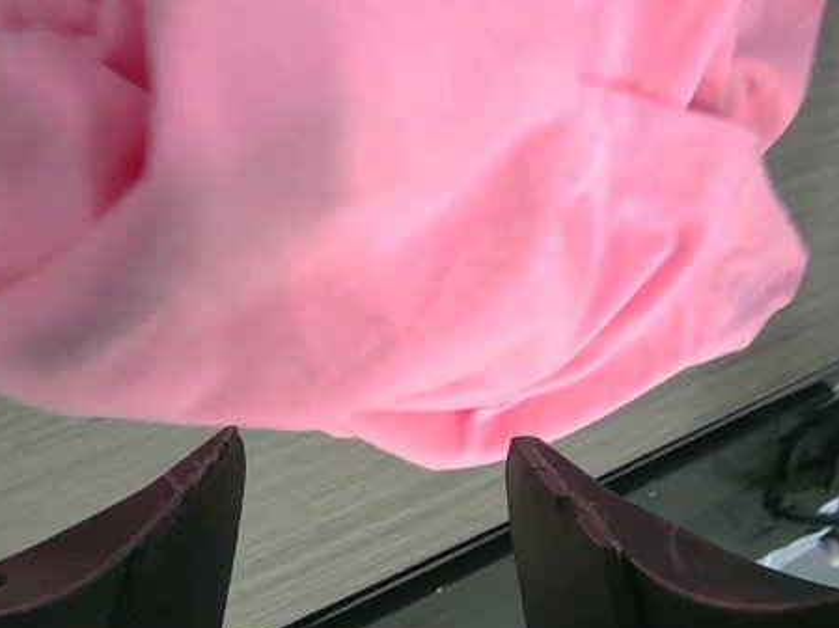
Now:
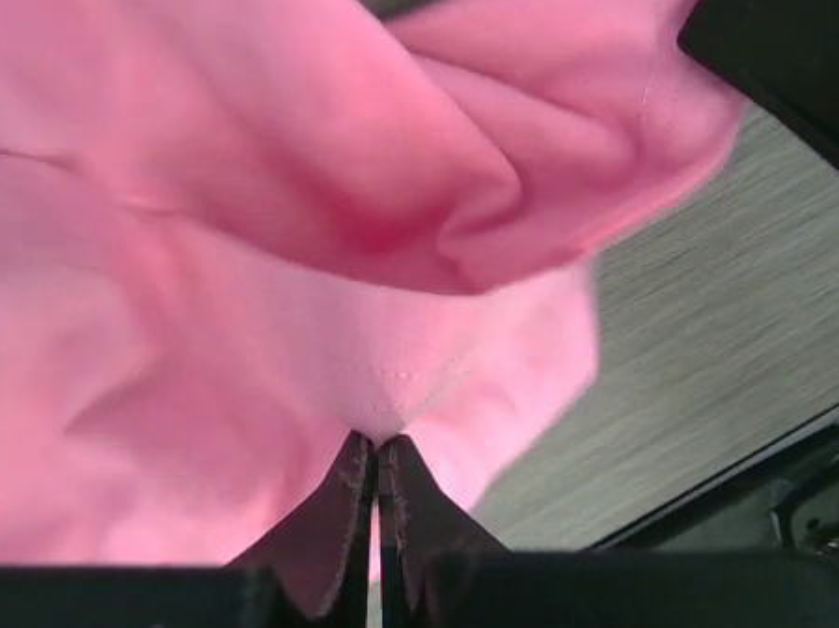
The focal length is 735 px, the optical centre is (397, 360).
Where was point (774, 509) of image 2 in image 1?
[781, 438]
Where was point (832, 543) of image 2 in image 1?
[808, 472]
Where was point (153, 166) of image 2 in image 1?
[586, 15]
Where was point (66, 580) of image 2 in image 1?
on the gripper
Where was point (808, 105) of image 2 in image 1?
moved
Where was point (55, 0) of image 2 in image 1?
out of view
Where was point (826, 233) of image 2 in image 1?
out of view
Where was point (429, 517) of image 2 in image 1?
on the gripper
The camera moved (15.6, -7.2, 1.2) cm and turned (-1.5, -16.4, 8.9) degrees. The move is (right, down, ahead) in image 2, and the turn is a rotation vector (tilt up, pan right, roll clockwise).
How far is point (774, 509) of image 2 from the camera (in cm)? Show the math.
Same point in image 1: (781, 438)
Lens distortion: small
With the camera's turn undone = (781, 438) rotated by (1.5, 16.4, -8.9) degrees = (1113, 341)
Disparity in x = 1113 - 774 = 339 px
Pixels from centre = 1113 - 397 = 716 px
Depth = (focal length * move right - pixels from centre * move ahead) / disparity = (735 * 15.6 - 716 * 1.2) / 339 = (11466 - 859.2) / 339 = 10606.8 / 339 = 31.3 cm
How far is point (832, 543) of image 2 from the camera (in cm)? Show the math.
Same point in image 1: (808, 472)
Lens distortion: small
With the camera's turn undone = (808, 472) rotated by (1.5, 16.4, -8.9) degrees = (1161, 378)
Disparity in x = 1161 - 832 = 329 px
Pixels from centre = 1161 - 397 = 764 px
Depth = (focal length * move right - pixels from centre * move ahead) / disparity = (735 * 15.6 - 764 * 1.2) / 329 = (11466 - 916.8) / 329 = 10549.2 / 329 = 32.1 cm
